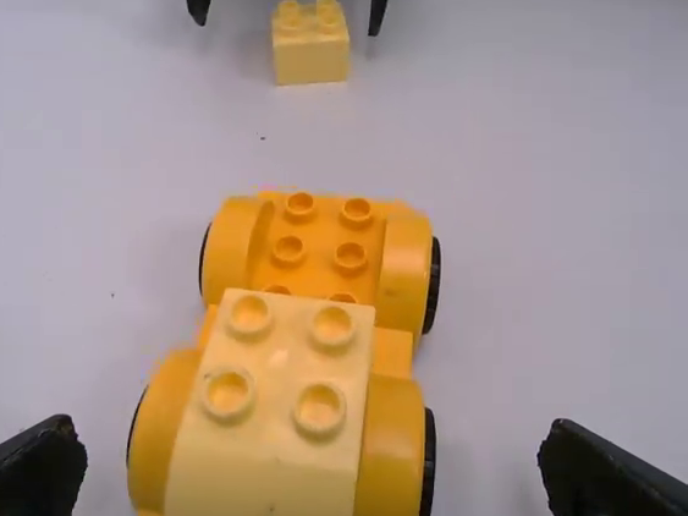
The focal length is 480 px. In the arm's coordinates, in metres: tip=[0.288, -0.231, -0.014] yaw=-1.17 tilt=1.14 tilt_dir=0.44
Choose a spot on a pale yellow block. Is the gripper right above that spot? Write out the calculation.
Pale yellow block: at (285, 426)
Where the gripper would land: (309, 444)
Offset right in the picture ~ -0.003 m
Offset up in the picture ~ -0.002 m
Picture right, in the arm's axes = (cos(yaw), sin(yaw)) = (cos(-1.17), sin(-1.17)) = (0.390, -0.921)
Picture up, in the arm's axes = (-sin(yaw), cos(yaw)) = (0.921, 0.390)
Move = offset right * picture right + offset up * picture up = -0.003 * (0.390, -0.921) + (-0.002) * (0.921, 0.390) = (-0.003, 0.002) m
New position = tip + move = (0.288, -0.231) + (-0.003, 0.002) = (0.285, -0.229) m
Length of the move = sqrt((-0.003)**2 + 0.002**2) = 0.004 m
Lined up (within 0.02 m)? 0.004 < 0.02, so yes
